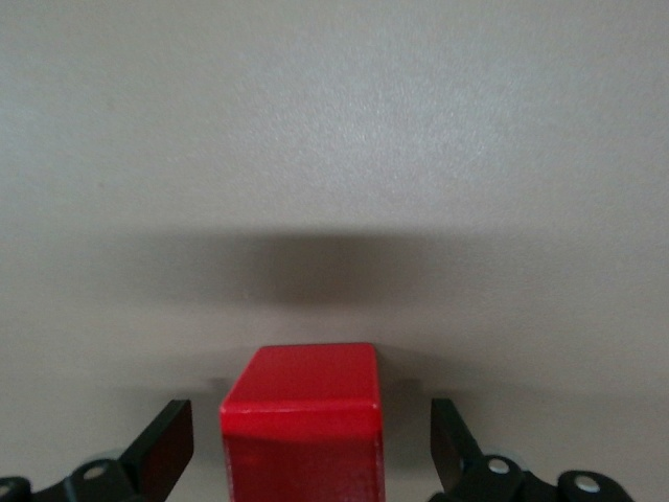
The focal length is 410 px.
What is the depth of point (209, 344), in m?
0.166
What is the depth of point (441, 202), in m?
0.153
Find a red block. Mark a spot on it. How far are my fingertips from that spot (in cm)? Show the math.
Where the fingertips would meet: pixel (312, 408), depth ≈ 16.4 cm
Red block: pixel (300, 413), depth ≈ 11.6 cm
Ahead = object depth − fingertip depth = 11.6 − 16.4 = -4.8 cm
Right of the fingertips ≈ 0.0 cm
Down from the fingertips ≈ -1.7 cm
Distance = √(ahead² + right² + down²) = √((-4.8)² + 0.0² + (-1.7)²) = 5.1 cm
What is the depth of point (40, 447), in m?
0.177
